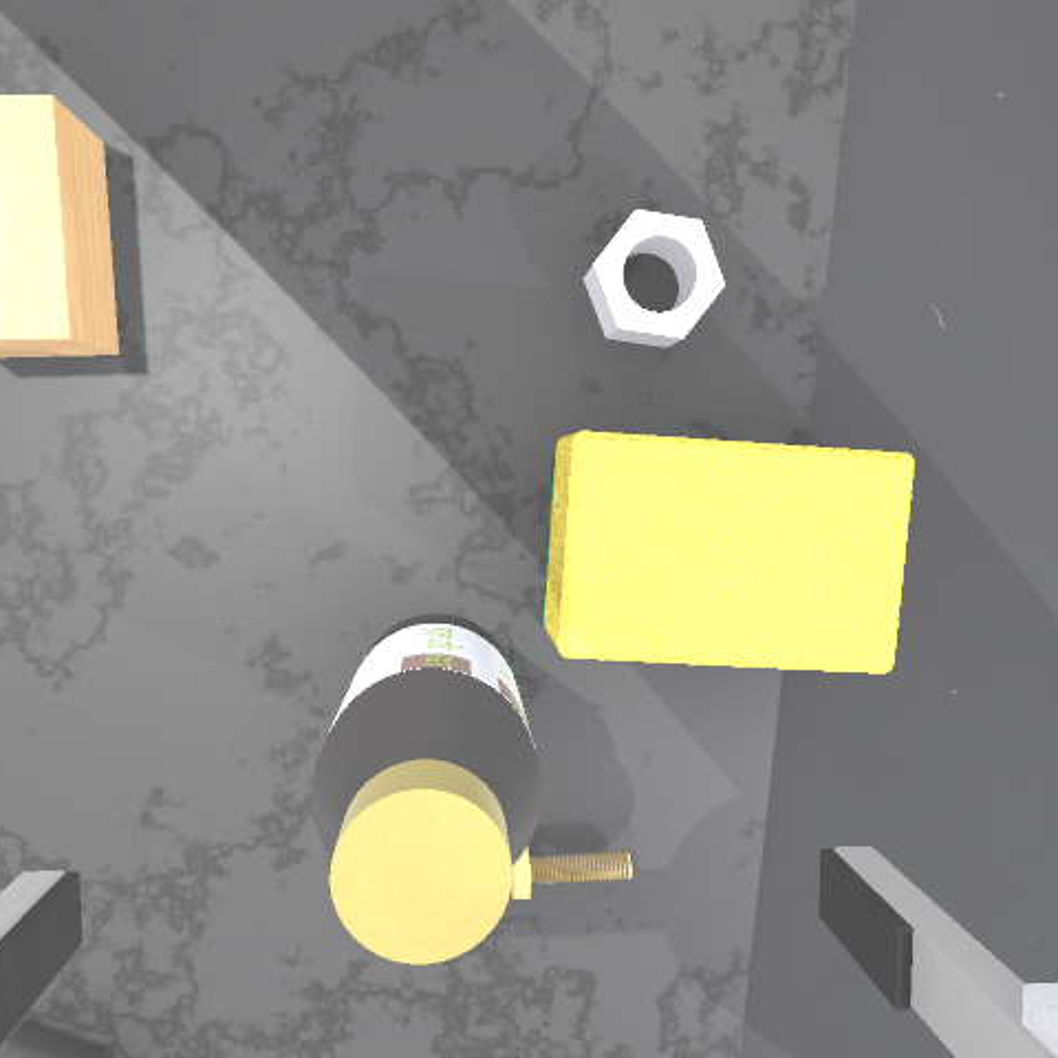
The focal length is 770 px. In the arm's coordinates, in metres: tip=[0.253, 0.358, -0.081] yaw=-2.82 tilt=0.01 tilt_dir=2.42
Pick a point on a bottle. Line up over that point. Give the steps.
Bottle: at (426, 790)
Going straight down, the gripper lands at: (458, 834)
Gap right in the image ≈ -0.005 m
Gap up in the image ≈ 0.008 m
Image right, in the arm's axes = (cos(yaw), sin(yaw)) = (cos(-2.82), sin(-2.82)) = (-0.949, -0.316)
Image up, in the arm's axes = (-sin(yaw), cos(yaw)) = (0.316, -0.949)
Move = gap right × image right + gap up × image up = -0.005 × (-0.949, -0.316) + 0.008 × (0.316, -0.949) = (0.007, -0.006) m
Target = tip + move = (0.253, 0.358) + (0.007, -0.006) = (0.260, 0.352) m
Length of the move = √(0.007² + (-0.006)²) = 0.009 m
Lined up before the move (within 0.02 m)? 0.009 < 0.02, so yes
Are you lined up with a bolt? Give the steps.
Bolt: at (567, 869)
Going straight down, the gripper lands at: (458, 834)
Gap right in the image ≈ 0.033 m
Gap up in the image ≈ -0.058 m
Image right, in the arm's axes = (cos(yaw), sin(yaw)) = (cos(-2.82), sin(-2.82)) = (-0.949, -0.316)
Image up, in the arm's axes = (-sin(yaw), cos(yaw)) = (0.316, -0.949)
Move = gap right × image right + gap up × image up = 0.033 × (-0.949, -0.316) + (-0.058) × (0.316, -0.949) = (-0.050, 0.045) m
Target = tip + move = (0.253, 0.358) + (-0.050, 0.045) = (0.203, 0.403) m
Length of the move = √((-0.050)² + 0.045²) = 0.067 m
Lined up (within 0.02 m)? 0.067 ≥ 0.02, so no
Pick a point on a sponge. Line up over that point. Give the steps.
Sponge: at (726, 552)
Going straight down, the gripper lands at: (458, 834)
Gap right in the image ≈ 0.069 m
Gap up in the image ≈ 0.039 m
Image right, in the arm's axes = (cos(yaw), sin(yaw)) = (cos(-2.82), sin(-2.82)) = (-0.949, -0.316)
Image up, in the arm's axes = (-sin(yaw), cos(yaw)) = (0.316, -0.949)
Move = gap right × image right + gap up × image up = 0.069 × (-0.949, -0.316) + 0.039 × (0.316, -0.949) = (-0.053, -0.059) m
Target = tip + move = (0.253, 0.358) + (-0.053, -0.059) = (0.200, 0.299) m
Length of the move = √((-0.053)² + (-0.059)²) = 0.079 m
Lined up before the move (within 0.02 m)? 0.079 ≥ 0.02, so no
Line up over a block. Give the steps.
Block: at (9, 225)
Going straight down, the gripper lands at: (458, 834)
Gap right in the image ≈ -0.108 m
Gap up in the image ≈ 0.120 m
Image right, in the arm's axes = (cos(yaw), sin(yaw)) = (cos(-2.82), sin(-2.82)) = (-0.949, -0.316)
Image up, in the arm's axes = (-sin(yaw), cos(yaw)) = (0.316, -0.949)
Move = gap right × image right + gap up × image up = -0.108 × (-0.949, -0.316) + 0.120 × (0.316, -0.949) = (0.140, -0.080) m
Target = tip + move = (0.253, 0.358) + (0.140, -0.080) = (0.393, 0.278) m
Length of the move = √(0.140² + (-0.080)²) = 0.161 m
Lined up before the move (within 0.02 m)? 0.161 ≥ 0.02, so no
